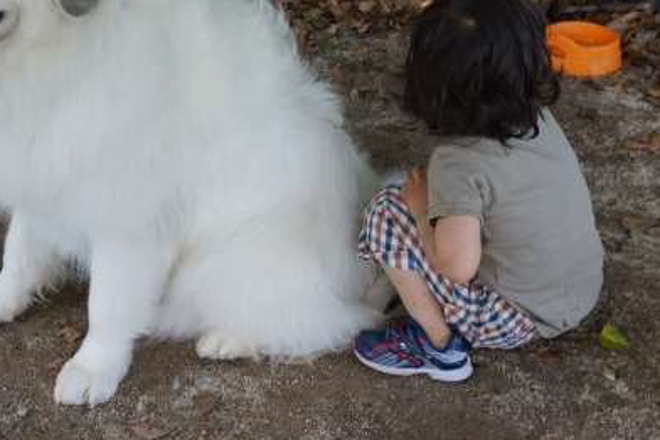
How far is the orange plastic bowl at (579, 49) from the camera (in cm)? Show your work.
Edges: (548, 49), (621, 49)
Physical size ≈ 31.1 cm
Apparent size = 621 − 548 = 73 px
Focal length ≈ 910 px
Depth = focal length × physical size ÷ apparent size = 910 × 31.1 ÷ 73 = 387.7 cm
